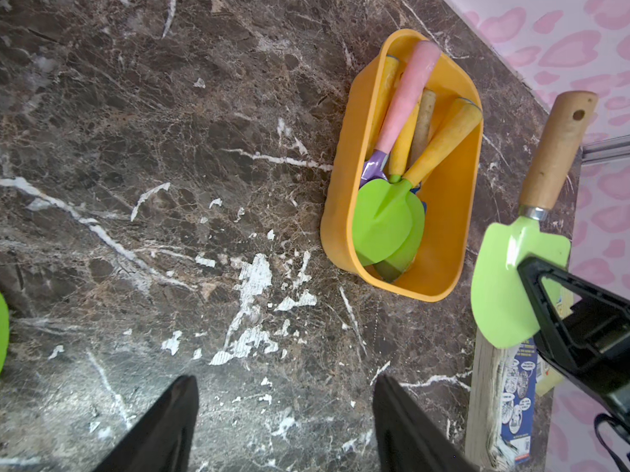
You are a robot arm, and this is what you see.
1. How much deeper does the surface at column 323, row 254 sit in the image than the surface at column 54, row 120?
12.5 cm
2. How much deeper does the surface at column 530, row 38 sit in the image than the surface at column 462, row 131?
17.7 cm
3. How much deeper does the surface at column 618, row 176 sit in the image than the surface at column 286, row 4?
38.5 cm
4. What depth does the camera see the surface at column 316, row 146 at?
31.2 cm
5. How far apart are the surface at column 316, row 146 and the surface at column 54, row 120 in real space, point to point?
22.9 cm
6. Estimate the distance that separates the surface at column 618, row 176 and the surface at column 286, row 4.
78.1 cm
